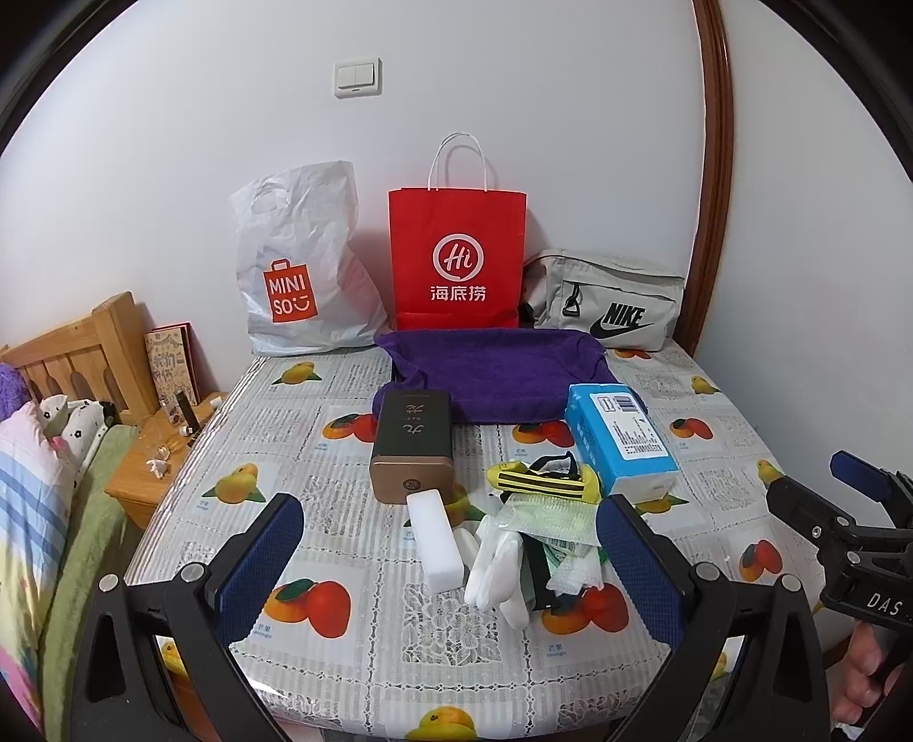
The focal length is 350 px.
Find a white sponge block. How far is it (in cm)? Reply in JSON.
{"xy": [442, 563], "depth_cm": 25.0}
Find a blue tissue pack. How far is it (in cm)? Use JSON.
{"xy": [613, 431], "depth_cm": 36.1}
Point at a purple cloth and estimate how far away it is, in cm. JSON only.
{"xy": [505, 377], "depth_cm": 54.1}
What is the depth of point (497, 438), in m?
0.44
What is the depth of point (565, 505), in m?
0.29
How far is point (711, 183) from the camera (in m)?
0.54
